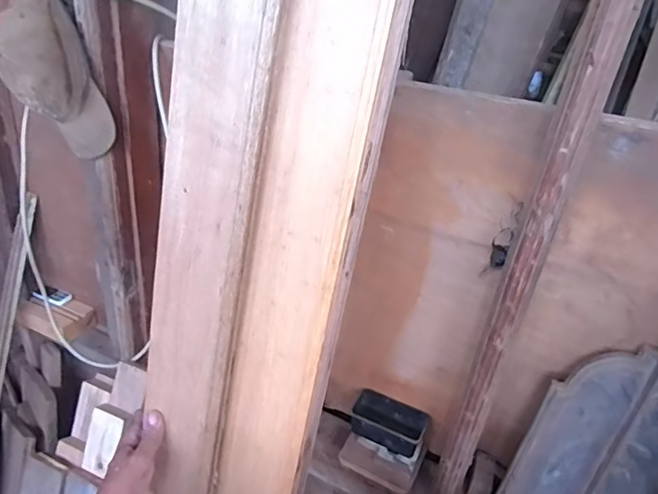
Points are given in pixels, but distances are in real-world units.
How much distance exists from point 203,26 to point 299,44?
0.301 feet

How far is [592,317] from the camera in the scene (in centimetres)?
76.9

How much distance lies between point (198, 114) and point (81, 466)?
3.132 ft

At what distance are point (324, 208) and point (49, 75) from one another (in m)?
0.555

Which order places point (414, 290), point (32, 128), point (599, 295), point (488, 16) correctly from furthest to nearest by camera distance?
point (32, 128) → point (414, 290) → point (599, 295) → point (488, 16)

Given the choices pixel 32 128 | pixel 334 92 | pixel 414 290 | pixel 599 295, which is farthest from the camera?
pixel 32 128

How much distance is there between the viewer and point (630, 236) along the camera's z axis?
0.687 metres

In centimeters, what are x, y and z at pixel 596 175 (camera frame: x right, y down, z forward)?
(35.9, -9.6, 67.8)

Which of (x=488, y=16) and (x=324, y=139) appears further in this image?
(x=488, y=16)

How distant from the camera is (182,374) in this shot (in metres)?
0.581

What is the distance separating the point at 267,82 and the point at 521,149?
40.2 centimetres

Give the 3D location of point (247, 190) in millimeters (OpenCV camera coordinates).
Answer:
(-83, -57, 496)

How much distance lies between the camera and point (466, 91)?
70.8 centimetres

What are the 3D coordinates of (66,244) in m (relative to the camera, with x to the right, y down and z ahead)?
(-0.714, -0.008, 1.312)

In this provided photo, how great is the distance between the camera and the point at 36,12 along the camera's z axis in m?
0.750

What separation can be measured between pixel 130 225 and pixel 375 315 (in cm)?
52.9

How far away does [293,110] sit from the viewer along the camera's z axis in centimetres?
49.1

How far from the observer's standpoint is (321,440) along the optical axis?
1.021m

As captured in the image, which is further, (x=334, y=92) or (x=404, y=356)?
(x=404, y=356)

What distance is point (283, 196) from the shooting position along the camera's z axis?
0.519m

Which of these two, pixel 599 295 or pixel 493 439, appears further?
pixel 493 439

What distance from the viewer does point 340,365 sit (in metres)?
1.022

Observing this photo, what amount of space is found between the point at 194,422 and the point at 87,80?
58.1 cm
